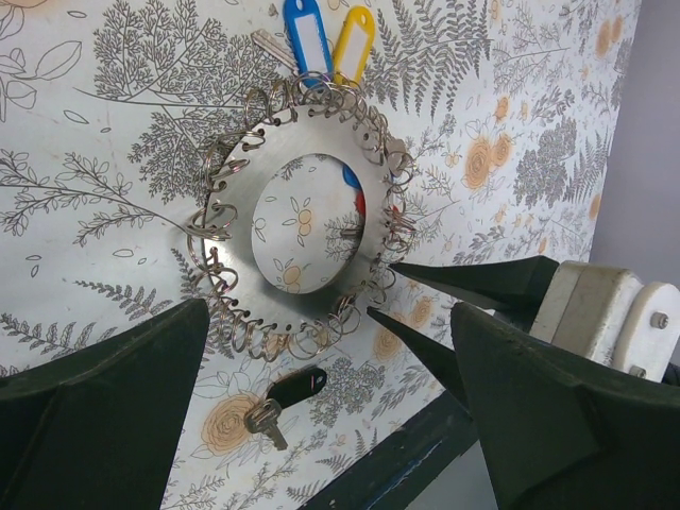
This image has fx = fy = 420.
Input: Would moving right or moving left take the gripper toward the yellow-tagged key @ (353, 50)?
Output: Right
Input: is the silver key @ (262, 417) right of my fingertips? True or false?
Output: False
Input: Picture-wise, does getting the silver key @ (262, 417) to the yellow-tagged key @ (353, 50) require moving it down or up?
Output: Up
